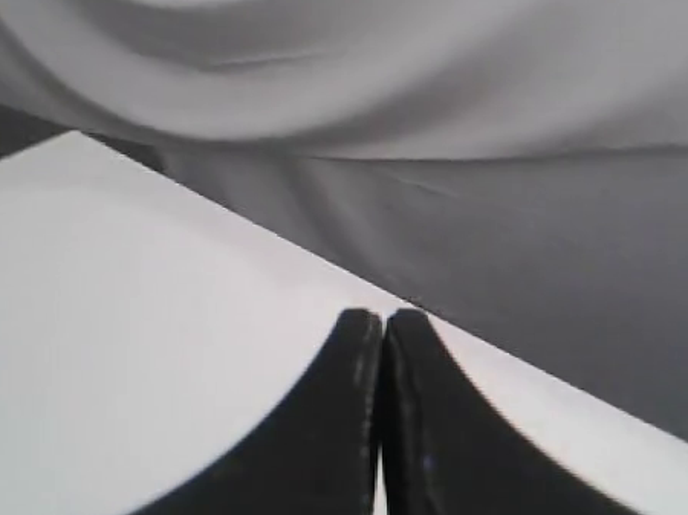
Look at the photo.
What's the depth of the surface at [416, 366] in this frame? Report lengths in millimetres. 95
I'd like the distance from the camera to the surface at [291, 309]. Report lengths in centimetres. 79.1
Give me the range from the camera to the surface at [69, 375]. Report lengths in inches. 28.8
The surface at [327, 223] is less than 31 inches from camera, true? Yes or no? No.
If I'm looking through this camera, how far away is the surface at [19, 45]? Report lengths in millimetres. 1367
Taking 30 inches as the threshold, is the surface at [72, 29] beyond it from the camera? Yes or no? Yes.
